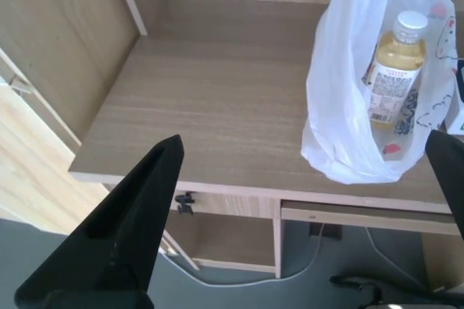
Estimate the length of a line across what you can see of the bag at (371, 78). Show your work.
Real span ≈ 19.4 cm
Edges: (309, 73), (454, 85)
Apparent span = √((454 - 309)² + (85 - 73)²) = 145 px
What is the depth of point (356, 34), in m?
0.371
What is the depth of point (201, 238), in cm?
98.8
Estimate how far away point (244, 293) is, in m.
1.006
